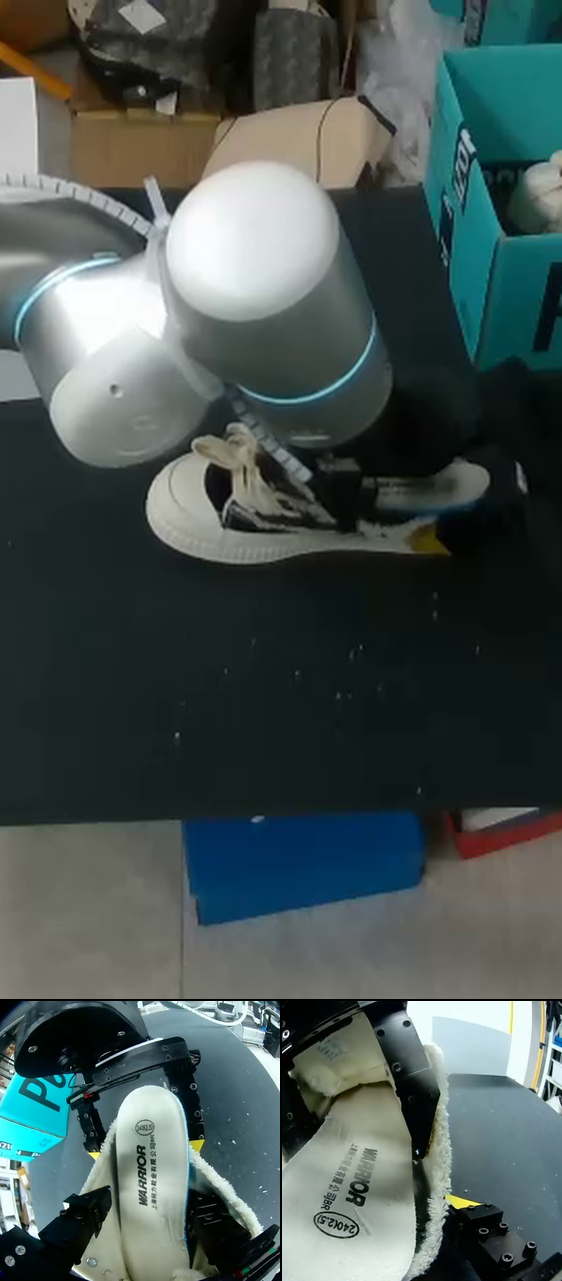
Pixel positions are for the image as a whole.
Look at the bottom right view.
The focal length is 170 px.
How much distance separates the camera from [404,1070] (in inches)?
2.98

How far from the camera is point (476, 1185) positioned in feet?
0.471

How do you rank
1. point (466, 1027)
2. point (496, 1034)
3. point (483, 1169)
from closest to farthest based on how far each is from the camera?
point (483, 1169), point (466, 1027), point (496, 1034)

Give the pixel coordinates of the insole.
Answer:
(349, 1195)

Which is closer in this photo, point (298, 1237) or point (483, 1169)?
point (298, 1237)

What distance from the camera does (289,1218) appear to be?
50 mm

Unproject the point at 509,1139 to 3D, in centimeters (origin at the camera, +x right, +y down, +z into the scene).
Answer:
(12.0, -0.2, 20.5)

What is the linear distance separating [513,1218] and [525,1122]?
0.187m

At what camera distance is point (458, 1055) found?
36.4cm

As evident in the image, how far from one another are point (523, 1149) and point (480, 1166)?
0.083 m

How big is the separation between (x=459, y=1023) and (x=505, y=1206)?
0.370 metres

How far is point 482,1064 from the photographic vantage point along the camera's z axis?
409mm

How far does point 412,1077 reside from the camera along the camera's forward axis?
0.077 meters

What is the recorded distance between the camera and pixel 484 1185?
145mm

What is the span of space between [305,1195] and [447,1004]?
46.07 inches

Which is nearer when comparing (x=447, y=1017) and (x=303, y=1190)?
(x=303, y=1190)

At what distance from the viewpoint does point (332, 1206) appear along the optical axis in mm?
64

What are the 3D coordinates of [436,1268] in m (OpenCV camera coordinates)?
(0.015, 0.082, 0.086)
